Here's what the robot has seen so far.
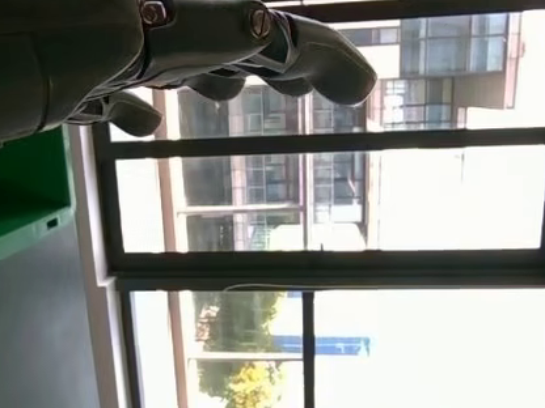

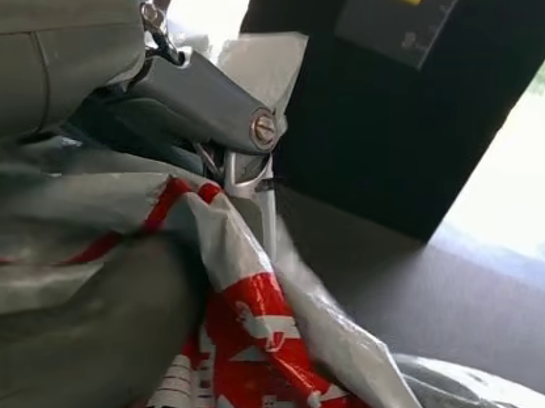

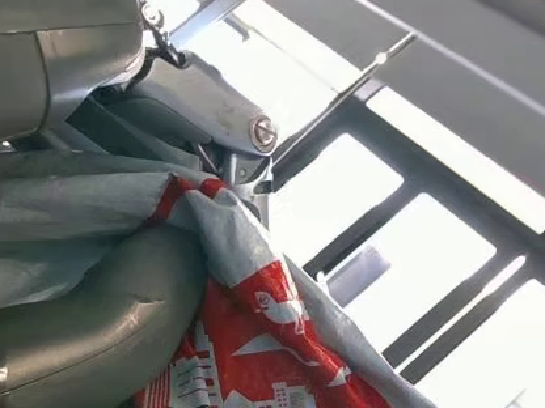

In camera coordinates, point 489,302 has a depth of 2.63 metres.
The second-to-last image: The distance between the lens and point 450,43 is 0.31 metres.
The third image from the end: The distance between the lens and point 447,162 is 2.73 metres.
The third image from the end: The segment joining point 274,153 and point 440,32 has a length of 0.90 metres.
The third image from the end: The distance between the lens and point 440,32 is 2.63 metres.
